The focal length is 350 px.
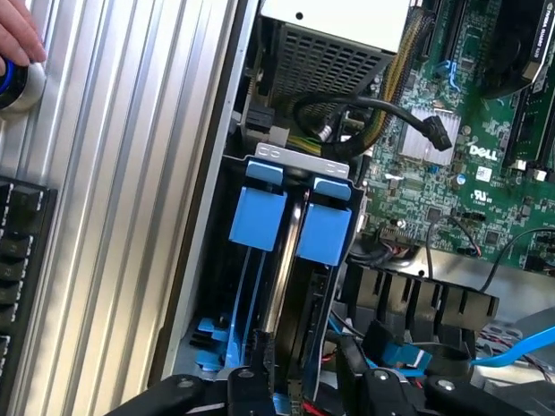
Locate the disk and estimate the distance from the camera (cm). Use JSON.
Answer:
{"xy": [324, 235], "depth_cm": 16.5}

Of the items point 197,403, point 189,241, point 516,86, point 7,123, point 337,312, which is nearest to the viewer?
point 197,403

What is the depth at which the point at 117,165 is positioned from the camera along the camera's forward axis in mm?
312

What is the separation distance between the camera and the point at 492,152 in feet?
1.025

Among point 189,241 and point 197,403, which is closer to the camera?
point 197,403

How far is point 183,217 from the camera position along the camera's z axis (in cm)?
31.8

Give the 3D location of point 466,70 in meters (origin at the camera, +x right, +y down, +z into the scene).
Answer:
(0.166, -0.121, 0.309)

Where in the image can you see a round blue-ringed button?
[3, 87]

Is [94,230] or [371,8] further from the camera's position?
[94,230]

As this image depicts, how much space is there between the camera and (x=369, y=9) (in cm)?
15.3

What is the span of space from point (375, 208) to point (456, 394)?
0.218m

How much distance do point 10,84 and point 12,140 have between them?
2.01 inches

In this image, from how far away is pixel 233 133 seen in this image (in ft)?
0.581

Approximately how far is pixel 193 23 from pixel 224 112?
21.4 centimetres

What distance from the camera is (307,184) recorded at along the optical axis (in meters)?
0.172

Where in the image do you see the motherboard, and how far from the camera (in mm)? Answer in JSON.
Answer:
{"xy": [474, 130], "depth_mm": 311}

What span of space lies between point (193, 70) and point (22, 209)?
0.184 m

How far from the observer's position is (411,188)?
1.013 ft

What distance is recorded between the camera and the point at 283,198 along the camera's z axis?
0.163 metres

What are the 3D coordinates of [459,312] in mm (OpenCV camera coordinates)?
(125, 72, 239)
